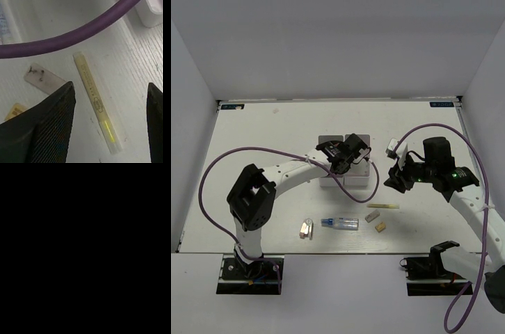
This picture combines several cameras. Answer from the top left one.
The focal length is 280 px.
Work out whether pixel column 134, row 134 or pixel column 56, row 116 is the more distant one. Pixel column 134, row 134.
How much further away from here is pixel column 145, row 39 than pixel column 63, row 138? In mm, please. 186 mm.
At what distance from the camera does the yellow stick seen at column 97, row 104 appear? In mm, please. 309 mm.
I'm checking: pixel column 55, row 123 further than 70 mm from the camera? Yep.
